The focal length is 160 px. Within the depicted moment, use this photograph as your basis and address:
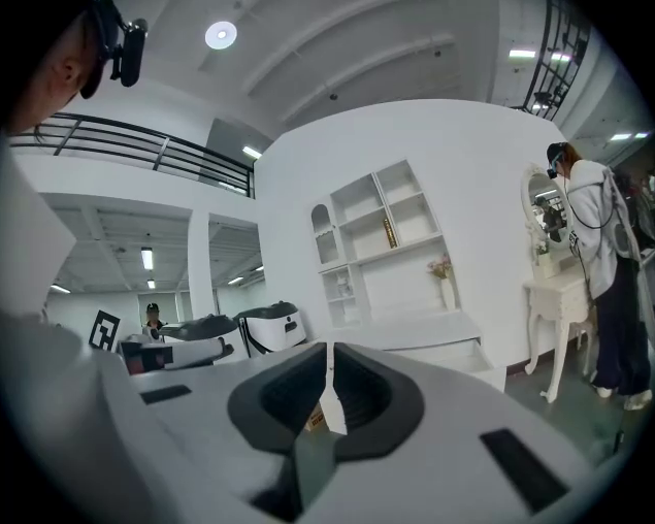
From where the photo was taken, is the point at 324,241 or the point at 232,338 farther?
the point at 324,241

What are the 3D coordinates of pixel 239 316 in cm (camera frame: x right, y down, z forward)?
(-84.8, 52.0, 134.5)

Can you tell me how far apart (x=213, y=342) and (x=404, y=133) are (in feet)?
6.26

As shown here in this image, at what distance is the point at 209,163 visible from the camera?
2.17m

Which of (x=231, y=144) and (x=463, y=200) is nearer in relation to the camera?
(x=463, y=200)

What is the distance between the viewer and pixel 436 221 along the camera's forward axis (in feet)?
2.87

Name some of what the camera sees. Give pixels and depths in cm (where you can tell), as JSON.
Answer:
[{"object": "person", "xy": [607, 256]}, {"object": "white desk", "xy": [415, 331], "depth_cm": 76.4}]

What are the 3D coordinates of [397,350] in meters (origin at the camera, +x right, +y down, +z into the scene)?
(0.350, 0.441, 0.676)

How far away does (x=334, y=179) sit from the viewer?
1553 millimetres

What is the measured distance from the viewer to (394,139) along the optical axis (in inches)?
48.05

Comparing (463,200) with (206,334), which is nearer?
(206,334)

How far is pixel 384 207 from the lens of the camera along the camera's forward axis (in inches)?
42.12

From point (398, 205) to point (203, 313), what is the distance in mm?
2126

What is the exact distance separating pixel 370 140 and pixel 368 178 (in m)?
0.60

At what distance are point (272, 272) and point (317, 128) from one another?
82.23 inches

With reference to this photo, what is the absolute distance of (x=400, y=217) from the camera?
1.22m

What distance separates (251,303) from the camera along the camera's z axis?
5.88 meters

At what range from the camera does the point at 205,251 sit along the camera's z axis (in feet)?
5.22
